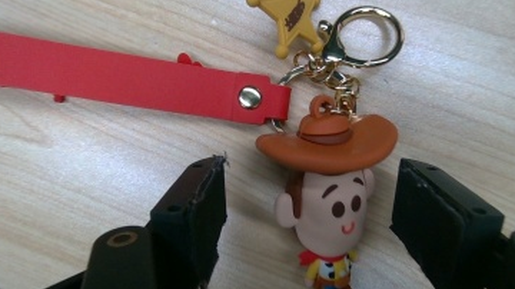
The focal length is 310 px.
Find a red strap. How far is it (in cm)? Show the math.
Location: (26, 63)
Edges: (129, 104), (137, 56)
Size in the image = sqrt((137 - 129)^2 + (104 - 56)^2) = 49 px
Physical size ≈ 1.5 cm
Distance = focal length * physical size / size in the image = 310 * 1.5 / 49 = 9.5 cm
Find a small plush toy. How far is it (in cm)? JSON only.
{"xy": [338, 145], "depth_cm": 8.1}
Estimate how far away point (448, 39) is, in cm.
10.7
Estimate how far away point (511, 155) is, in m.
0.11
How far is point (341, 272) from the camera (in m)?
0.09
